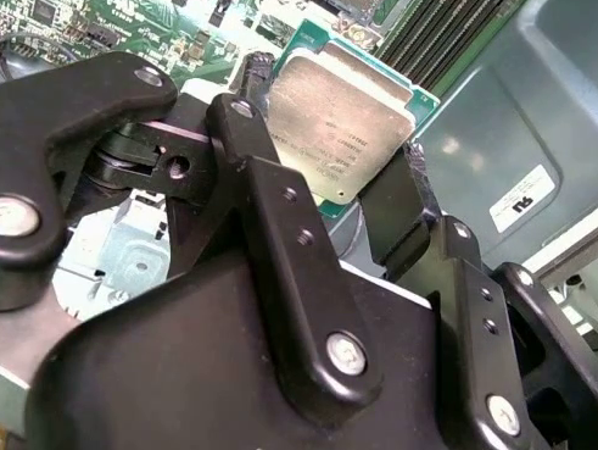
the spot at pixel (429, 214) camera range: 13cm
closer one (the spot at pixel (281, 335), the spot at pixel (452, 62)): the spot at pixel (281, 335)
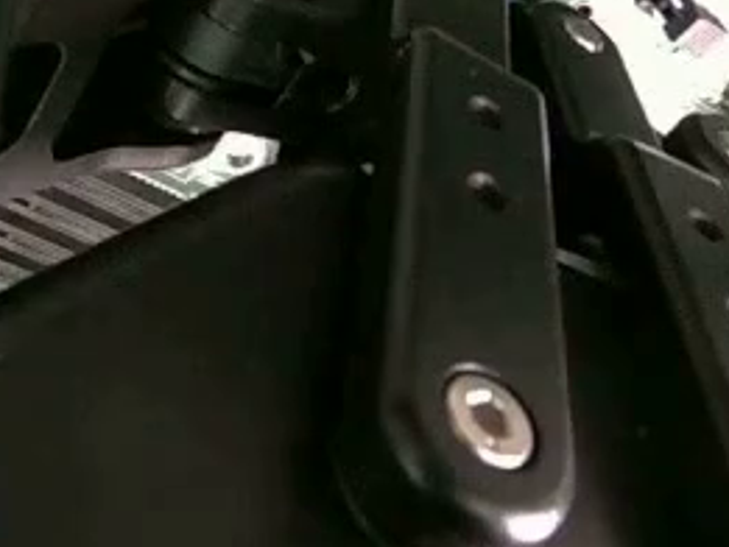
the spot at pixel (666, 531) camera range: 8cm
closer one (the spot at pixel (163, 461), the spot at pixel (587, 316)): the spot at pixel (163, 461)
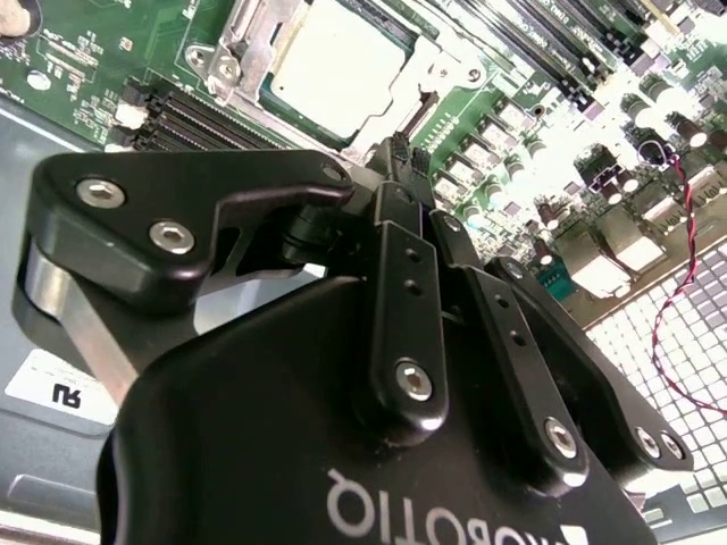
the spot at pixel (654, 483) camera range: 9cm
